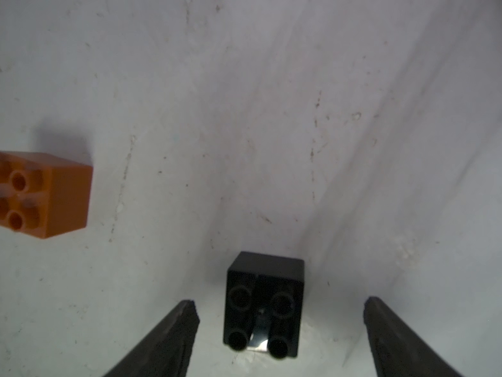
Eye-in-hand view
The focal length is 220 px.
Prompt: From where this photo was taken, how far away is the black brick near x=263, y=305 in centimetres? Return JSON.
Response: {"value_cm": 8.6}

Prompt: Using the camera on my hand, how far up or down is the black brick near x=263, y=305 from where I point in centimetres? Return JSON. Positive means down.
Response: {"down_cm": -1.0}

